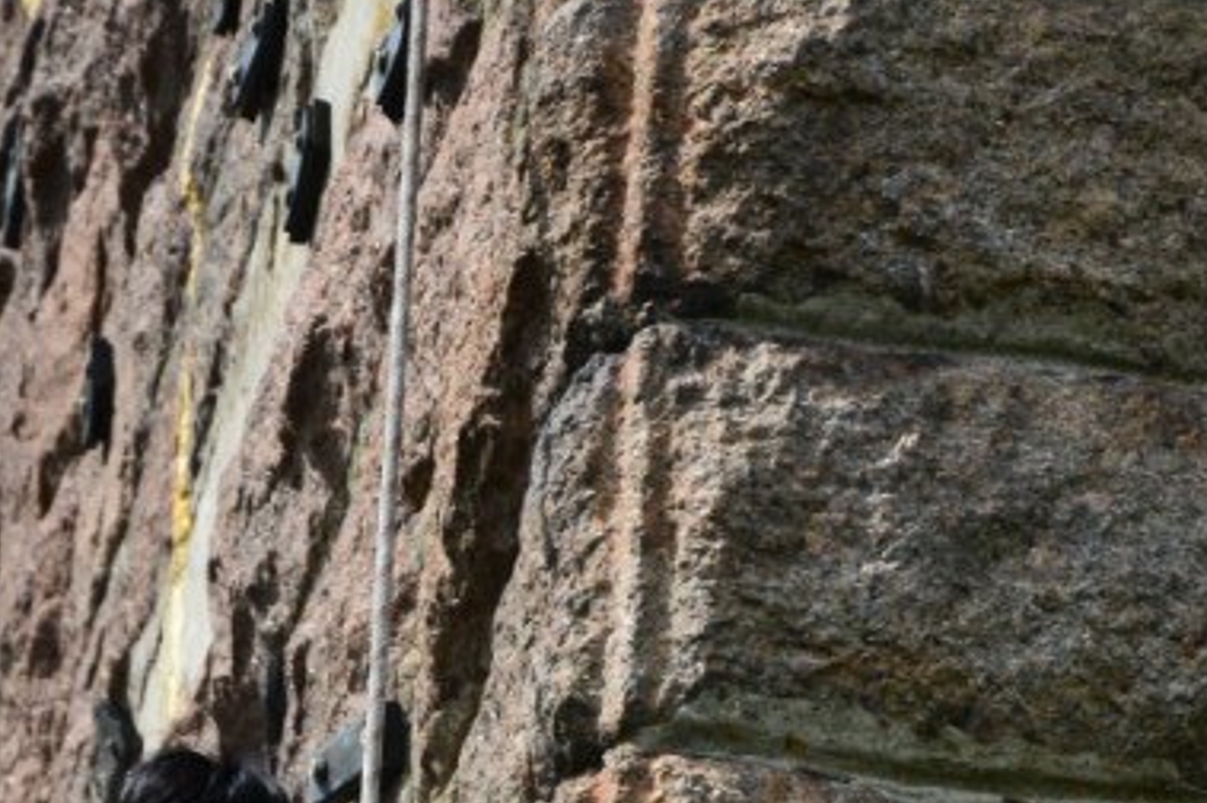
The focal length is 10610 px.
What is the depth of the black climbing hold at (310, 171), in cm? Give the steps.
Endpoints: (321, 98), (294, 243)
Real size ≈ 11.8 cm
Size in pixels = √((321 − 294)² + (243 − 98)²) = 147 px
Distance = focal length × real size / size in pixels = 10610 × 11.8 / 147 = 851.7 cm
